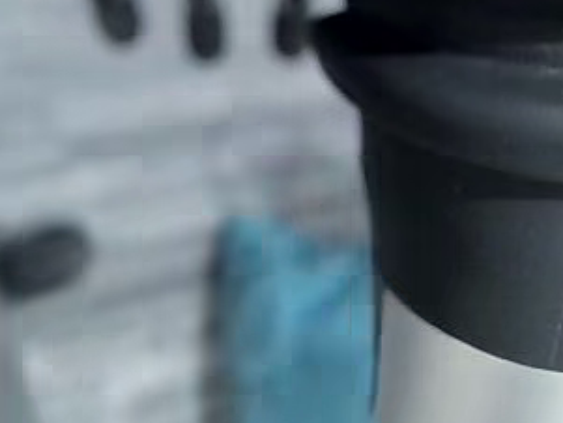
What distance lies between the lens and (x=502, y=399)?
103 mm

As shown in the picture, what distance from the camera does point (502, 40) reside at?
7.3 cm

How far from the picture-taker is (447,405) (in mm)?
108

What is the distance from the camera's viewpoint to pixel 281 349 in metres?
0.48

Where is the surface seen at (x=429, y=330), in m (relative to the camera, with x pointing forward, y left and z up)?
(0.105, -0.026, -0.021)

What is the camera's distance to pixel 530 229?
0.09m

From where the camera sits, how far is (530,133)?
0.239 ft

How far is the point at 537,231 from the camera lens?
86mm

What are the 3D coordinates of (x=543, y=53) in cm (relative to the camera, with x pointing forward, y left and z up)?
(7.3, -3.3, 2.0)

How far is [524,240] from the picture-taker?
0.09 metres

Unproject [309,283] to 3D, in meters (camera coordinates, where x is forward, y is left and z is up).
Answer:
(0.490, -0.023, -0.059)

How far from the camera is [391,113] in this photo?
83mm
